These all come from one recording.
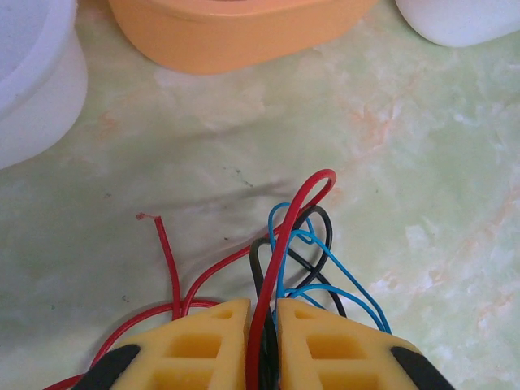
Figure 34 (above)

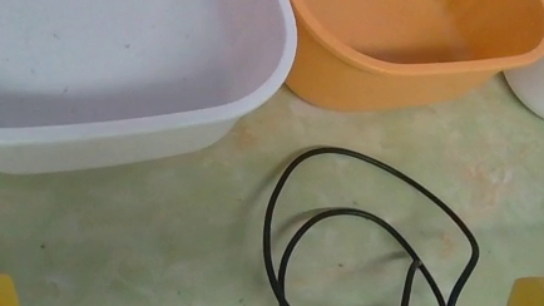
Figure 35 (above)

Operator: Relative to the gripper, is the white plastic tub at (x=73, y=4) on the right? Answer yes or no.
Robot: no
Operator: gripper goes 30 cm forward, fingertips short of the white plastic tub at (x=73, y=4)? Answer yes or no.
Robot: no
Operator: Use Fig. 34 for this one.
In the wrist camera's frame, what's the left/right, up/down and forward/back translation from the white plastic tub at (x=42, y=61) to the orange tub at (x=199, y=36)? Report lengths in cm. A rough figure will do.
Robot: right by 4 cm, up by 2 cm, forward by 3 cm
